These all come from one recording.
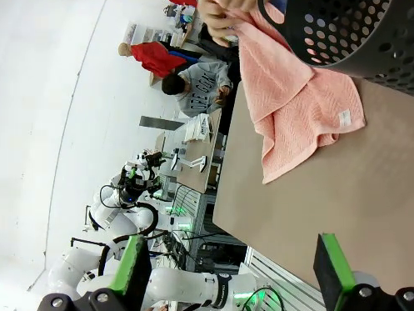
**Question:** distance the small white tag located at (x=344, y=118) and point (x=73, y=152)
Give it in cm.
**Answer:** Around 442 centimeters.

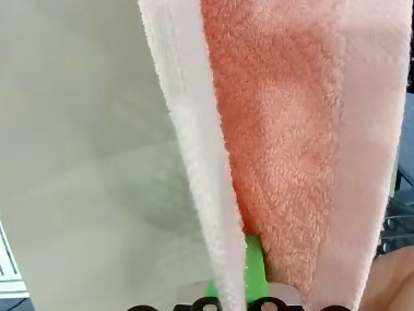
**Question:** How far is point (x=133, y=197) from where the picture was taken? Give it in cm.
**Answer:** Around 51 centimeters.

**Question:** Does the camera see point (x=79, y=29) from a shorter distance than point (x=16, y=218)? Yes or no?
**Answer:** Yes.

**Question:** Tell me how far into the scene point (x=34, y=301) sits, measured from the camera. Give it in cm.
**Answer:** Around 55 centimeters.

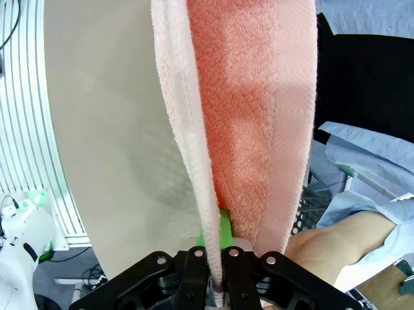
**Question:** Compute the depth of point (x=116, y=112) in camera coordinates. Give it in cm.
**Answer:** Around 43 centimeters.

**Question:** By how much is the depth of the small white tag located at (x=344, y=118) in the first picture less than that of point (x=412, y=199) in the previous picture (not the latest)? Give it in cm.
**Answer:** 72 centimeters.

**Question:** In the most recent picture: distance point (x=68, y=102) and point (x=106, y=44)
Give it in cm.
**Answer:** Around 14 centimeters.

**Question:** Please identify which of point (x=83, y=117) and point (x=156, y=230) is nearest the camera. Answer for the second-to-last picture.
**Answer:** Point (x=83, y=117).

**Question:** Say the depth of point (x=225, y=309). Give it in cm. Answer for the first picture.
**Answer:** Around 97 centimeters.

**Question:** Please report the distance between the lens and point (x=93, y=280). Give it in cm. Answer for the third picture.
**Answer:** Around 167 centimeters.

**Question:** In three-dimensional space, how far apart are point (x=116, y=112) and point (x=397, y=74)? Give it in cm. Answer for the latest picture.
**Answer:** Around 54 centimeters.

